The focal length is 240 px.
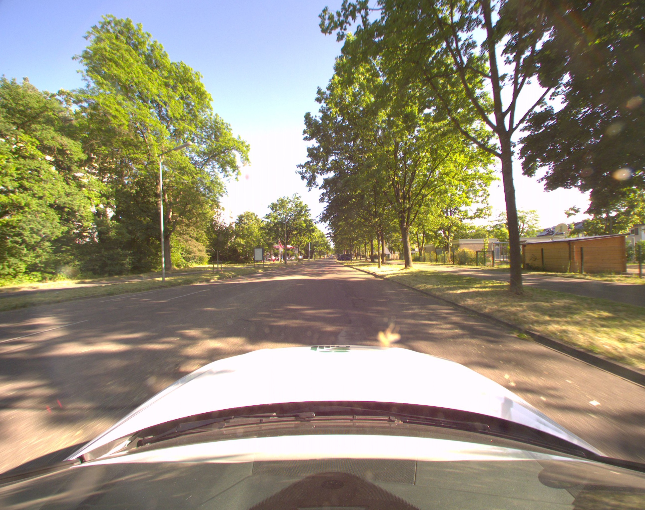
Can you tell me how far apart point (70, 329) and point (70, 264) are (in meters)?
17.3

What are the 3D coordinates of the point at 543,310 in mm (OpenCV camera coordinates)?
(5009, 1309, 5584)

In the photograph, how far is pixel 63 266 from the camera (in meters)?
17.0

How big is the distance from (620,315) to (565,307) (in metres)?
0.84

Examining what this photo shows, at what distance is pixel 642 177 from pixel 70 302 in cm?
2677

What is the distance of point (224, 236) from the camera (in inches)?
899

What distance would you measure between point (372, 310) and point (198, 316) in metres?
4.65

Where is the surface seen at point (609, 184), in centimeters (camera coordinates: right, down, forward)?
(1408, -338, 1204)

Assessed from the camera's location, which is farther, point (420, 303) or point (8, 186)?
point (8, 186)

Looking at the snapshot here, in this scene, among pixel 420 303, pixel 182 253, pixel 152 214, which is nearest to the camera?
pixel 420 303

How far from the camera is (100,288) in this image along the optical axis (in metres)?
13.0

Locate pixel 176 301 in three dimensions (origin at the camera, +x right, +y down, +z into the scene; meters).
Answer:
(-5.62, 1.76, 8.97)

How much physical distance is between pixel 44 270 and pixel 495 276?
93.1 feet

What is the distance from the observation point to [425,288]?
10.1 meters

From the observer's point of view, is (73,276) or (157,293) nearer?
(157,293)

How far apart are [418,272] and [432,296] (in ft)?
28.7

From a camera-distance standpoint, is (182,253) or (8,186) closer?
(8,186)

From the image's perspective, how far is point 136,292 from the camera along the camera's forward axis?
1311 cm

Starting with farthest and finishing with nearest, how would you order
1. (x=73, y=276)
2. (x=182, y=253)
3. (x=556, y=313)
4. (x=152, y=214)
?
1. (x=182, y=253)
2. (x=152, y=214)
3. (x=73, y=276)
4. (x=556, y=313)

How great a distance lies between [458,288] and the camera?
30.0 feet

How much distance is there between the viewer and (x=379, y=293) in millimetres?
9543

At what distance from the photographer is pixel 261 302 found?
787 centimetres

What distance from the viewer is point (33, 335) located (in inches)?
209
